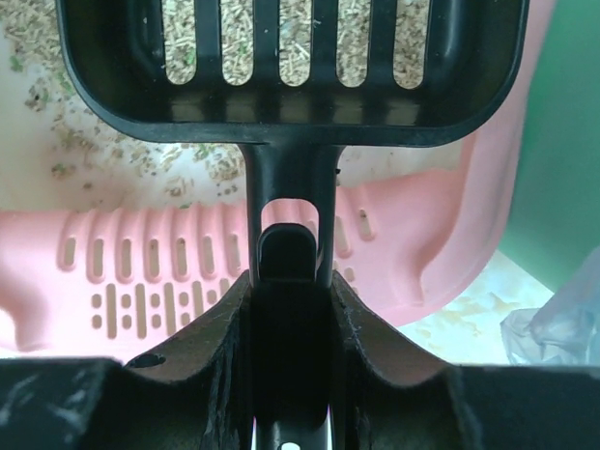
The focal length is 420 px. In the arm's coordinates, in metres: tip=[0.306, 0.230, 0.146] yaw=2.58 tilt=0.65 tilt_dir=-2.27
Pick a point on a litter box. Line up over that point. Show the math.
Litter box: pixel (71, 228)
Spot straight below the gripper: (294, 278)
Gap right in the picture ≈ -0.097 m
Gap up in the picture ≈ 0.008 m
Picture right, in the arm's axes = (cos(yaw), sin(yaw)) = (cos(2.58), sin(2.58)) = (-0.846, 0.533)
Picture up, in the arm's axes = (-sin(yaw), cos(yaw)) = (-0.533, -0.846)
Move = gap right × picture right + gap up × picture up = -0.097 × (-0.846, 0.533) + 0.008 × (-0.533, -0.846) = (0.078, -0.058) m
New position = tip + move = (0.306, 0.230) + (0.078, -0.058) = (0.384, 0.172) m
Length of the move = √(0.078² + (-0.058)²) = 0.097 m
Lined up before moving (within 0.02 m)? 0.097 ≥ 0.02, so no
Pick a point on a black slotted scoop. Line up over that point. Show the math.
Black slotted scoop: pixel (292, 130)
Spot straight below the gripper: (294, 278)
Gap right in the picture ≈ -0.005 m
Gap up in the picture ≈ 0.053 m
Picture right, in the arm's axes = (cos(yaw), sin(yaw)) = (cos(2.58), sin(2.58)) = (-0.846, 0.533)
Picture up, in the arm's axes = (-sin(yaw), cos(yaw)) = (-0.533, -0.846)
Move = gap right × picture right + gap up × picture up = -0.005 × (-0.846, 0.533) + 0.053 × (-0.533, -0.846) = (-0.024, -0.048) m
New position = tip + move = (0.306, 0.230) + (-0.024, -0.048) = (0.282, 0.182) m
Length of the move = √((-0.024)² + (-0.048)²) = 0.054 m
Lined up before moving (within 0.02 m)? 0.054 ≥ 0.02, so no
